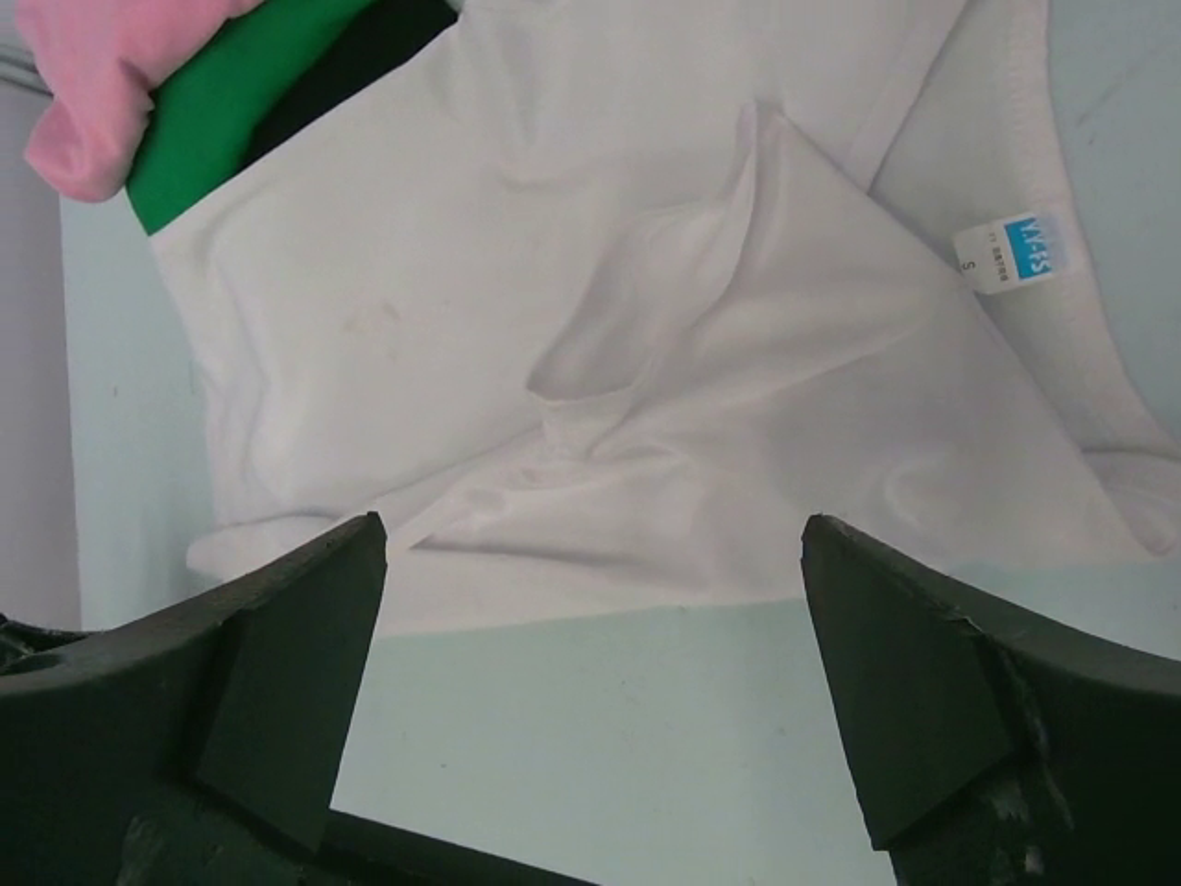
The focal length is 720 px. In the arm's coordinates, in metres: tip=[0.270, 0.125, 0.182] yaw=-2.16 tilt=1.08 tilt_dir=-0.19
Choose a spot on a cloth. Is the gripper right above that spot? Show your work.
Cloth: at (104, 54)
Where the gripper would land: (843, 508)
Offset right in the picture ≈ -0.318 m
Offset up in the picture ≈ 0.229 m
Picture right, in the arm's axes = (cos(yaw), sin(yaw)) = (cos(-2.16), sin(-2.16)) = (-0.556, -0.831)
Picture up, in the arm's axes = (-sin(yaw), cos(yaw)) = (0.831, -0.556)
Move = offset right * picture right + offset up * picture up = -0.318 * (-0.556, -0.831) + 0.229 * (0.831, -0.556) = (0.367, 0.137) m
Target = tip + move = (0.270, 0.125) + (0.367, 0.137) = (0.637, 0.262) m
Distance to move = sqrt(0.367^2 + 0.137^2) = 0.392 m
Lined up (within 0.02 m)? 0.392 >= 0.02, so no
